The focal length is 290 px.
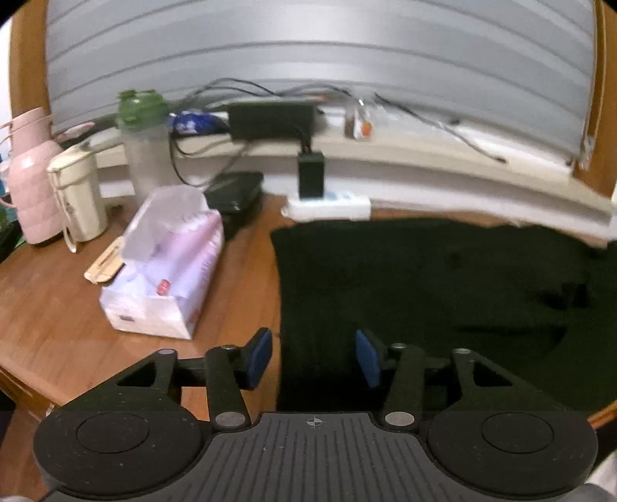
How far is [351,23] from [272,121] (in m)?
0.242

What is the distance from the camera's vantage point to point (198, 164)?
0.449 m

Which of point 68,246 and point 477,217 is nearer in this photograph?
point 68,246

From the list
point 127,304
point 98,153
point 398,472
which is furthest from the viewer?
point 98,153

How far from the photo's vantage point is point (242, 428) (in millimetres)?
58

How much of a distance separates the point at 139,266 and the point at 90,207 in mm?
254

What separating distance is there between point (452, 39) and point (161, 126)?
20.44 inches

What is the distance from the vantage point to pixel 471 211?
483 millimetres

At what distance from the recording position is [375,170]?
0.464m

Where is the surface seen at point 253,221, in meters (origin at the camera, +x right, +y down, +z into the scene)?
(-0.088, -0.063, 0.415)

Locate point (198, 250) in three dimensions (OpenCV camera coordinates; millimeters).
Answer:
(-120, -15, 284)

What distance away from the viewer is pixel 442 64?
394mm

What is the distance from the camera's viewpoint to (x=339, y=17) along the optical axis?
359 mm

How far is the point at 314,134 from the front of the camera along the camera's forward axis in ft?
1.412

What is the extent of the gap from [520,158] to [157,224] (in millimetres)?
680

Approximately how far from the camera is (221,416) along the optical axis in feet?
0.201

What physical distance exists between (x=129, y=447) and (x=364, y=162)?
48.0 cm

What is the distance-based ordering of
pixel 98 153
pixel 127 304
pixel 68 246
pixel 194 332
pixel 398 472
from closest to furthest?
pixel 398 472 < pixel 127 304 < pixel 194 332 < pixel 68 246 < pixel 98 153

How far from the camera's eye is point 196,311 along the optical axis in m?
0.254

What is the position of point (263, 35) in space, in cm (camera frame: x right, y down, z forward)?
(-8.9, -40.4, 38.6)

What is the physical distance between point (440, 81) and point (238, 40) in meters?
0.373

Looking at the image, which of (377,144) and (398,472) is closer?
(398,472)

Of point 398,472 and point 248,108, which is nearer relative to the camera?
point 398,472
